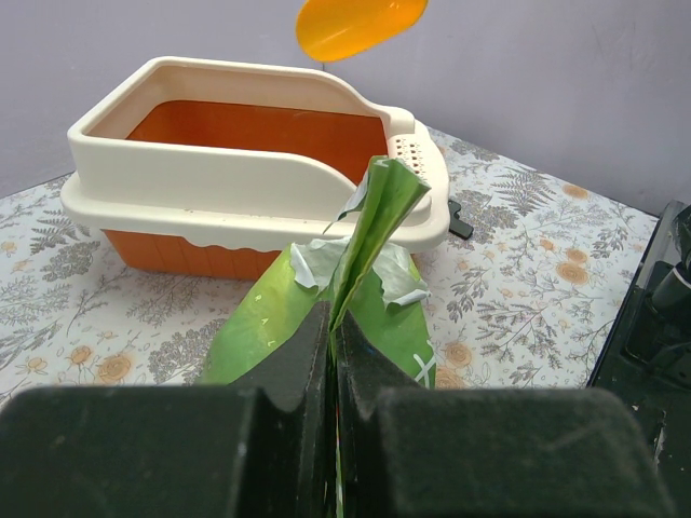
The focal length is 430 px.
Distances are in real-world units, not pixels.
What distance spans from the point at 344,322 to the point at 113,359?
35.9 centimetres

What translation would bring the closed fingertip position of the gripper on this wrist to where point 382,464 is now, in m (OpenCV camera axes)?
(0.005, -0.002, -0.116)

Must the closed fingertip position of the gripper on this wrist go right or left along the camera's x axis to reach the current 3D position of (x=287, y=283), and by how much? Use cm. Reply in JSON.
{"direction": "left", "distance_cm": 2.3}

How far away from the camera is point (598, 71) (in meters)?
0.649

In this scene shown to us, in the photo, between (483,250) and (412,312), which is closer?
(412,312)

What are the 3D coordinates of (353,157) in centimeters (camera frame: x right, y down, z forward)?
(2.4, -15.3, 61.0)

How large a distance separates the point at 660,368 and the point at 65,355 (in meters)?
0.593

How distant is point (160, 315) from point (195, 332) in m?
0.046

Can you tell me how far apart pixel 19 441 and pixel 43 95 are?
28.08 inches

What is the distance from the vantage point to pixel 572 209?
647 millimetres

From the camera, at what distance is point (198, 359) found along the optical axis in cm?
40.5

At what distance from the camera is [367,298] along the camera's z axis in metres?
0.204

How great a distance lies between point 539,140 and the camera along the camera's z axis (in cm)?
75.4

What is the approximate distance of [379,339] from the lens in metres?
0.205

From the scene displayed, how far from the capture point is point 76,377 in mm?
382

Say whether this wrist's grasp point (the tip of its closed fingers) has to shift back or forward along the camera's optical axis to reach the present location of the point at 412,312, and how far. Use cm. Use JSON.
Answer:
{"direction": "forward", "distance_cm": 7.2}

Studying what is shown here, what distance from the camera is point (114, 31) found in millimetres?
613

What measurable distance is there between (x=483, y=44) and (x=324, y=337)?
789mm

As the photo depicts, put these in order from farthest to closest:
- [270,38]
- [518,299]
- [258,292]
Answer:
[270,38], [518,299], [258,292]

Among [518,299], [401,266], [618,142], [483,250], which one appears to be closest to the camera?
[401,266]

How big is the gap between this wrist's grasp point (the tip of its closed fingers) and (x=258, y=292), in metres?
0.078

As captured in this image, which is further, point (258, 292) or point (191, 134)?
point (191, 134)

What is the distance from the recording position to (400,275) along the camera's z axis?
0.797ft

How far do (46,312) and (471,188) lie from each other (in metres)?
0.591

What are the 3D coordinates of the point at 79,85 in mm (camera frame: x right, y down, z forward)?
(-375, -258, 608)

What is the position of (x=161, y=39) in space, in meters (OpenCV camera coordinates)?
(-0.282, -0.359, 0.672)

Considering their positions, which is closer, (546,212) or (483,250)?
(483,250)
